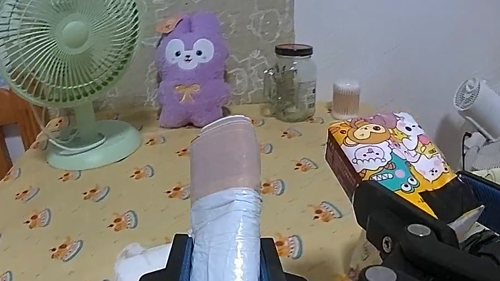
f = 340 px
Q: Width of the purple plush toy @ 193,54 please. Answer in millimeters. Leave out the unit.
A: 123
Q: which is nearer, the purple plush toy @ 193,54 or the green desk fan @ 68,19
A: green desk fan
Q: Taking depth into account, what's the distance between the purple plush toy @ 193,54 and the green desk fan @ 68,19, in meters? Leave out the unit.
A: 0.269
